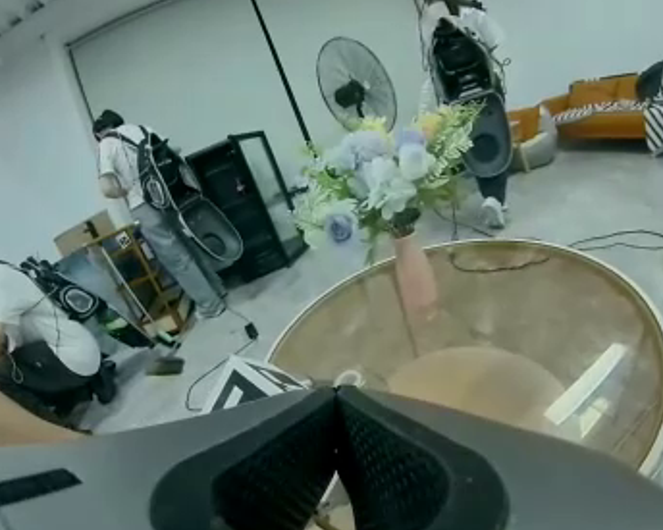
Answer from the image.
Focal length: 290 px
Q1. the depth at the spot at pixel (540, 76), in centimeters?
A1. 251 centimetres or so.

Q2. the depth at the spot at pixel (575, 45), in centimeters?
A2. 197 centimetres or so.

Q3. the depth at the spot at pixel (397, 35), in centimeters?
A3. 253 centimetres or so.

